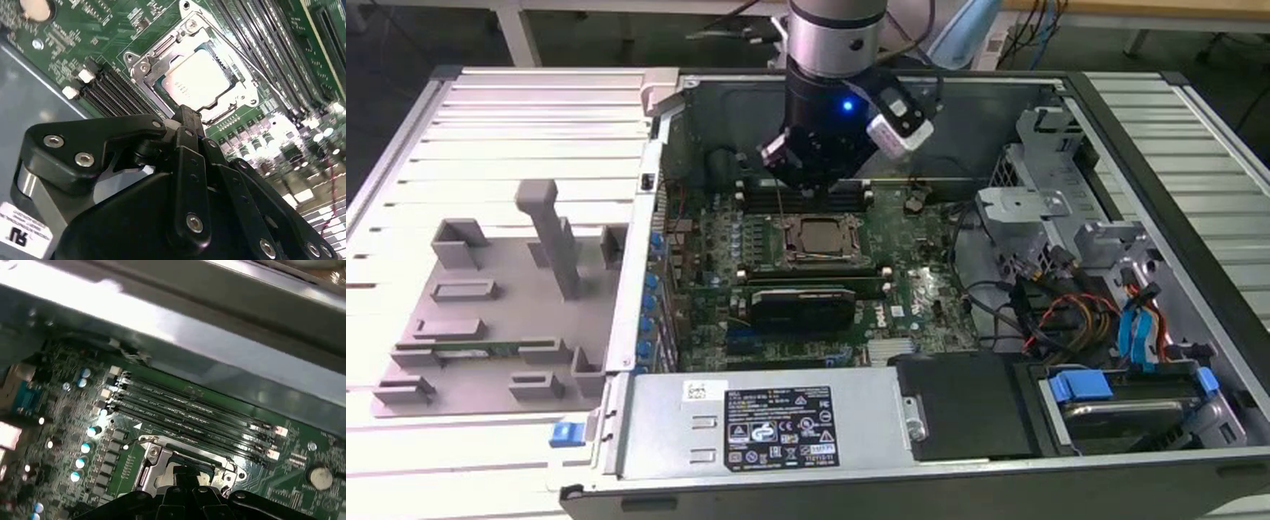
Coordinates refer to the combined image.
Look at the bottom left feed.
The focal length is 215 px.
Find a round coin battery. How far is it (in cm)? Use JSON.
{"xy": [320, 477], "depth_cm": 18.8}
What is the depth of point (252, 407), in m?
0.19
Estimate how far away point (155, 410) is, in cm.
19.4
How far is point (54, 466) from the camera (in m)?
0.19
